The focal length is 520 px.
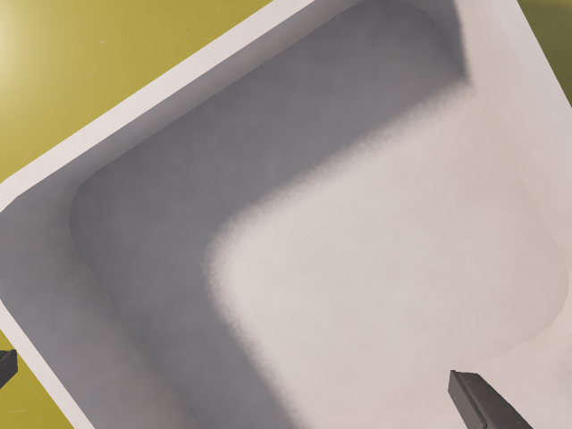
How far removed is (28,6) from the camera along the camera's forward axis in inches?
10.35

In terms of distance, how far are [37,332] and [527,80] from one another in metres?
0.22

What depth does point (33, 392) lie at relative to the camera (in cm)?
30.7

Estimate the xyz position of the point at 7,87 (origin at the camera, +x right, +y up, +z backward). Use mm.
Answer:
(-145, 66, -272)

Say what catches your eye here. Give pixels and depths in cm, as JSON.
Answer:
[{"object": "bin", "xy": [307, 229], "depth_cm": 27.5}]

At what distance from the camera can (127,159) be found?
0.896ft

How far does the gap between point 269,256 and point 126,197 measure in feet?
0.27

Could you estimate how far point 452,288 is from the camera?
27.8cm

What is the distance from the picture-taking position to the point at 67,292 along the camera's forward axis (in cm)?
25.7

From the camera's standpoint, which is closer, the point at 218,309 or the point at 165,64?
the point at 165,64

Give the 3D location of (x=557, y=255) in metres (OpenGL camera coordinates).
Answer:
(0.141, -0.021, -0.271)

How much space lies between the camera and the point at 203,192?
0.27 m

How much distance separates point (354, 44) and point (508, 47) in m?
0.09

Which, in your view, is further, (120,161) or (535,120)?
(120,161)

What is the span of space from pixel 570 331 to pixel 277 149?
0.17 metres

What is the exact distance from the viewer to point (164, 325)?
0.29 m

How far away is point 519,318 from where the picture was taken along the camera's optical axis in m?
0.28
